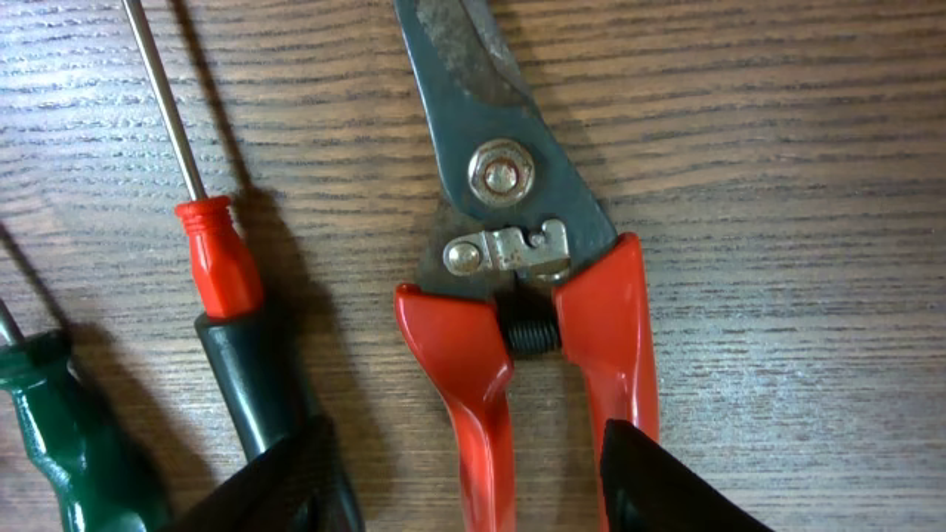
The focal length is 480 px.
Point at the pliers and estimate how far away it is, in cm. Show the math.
Position in the image: (526, 246)
Opposite edges: (418, 269), (639, 244)
Apparent size = √((639 − 418)² + (269 − 244)²) = 222 px
Physical size ≈ 4.4 cm
Depth = focal length × physical size ÷ apparent size = 480 × 4.4 ÷ 222 = 9.5 cm
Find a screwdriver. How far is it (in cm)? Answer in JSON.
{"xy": [93, 464], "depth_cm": 11.2}
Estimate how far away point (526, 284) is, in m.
0.096
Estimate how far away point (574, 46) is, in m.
0.092
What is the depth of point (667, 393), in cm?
11.7
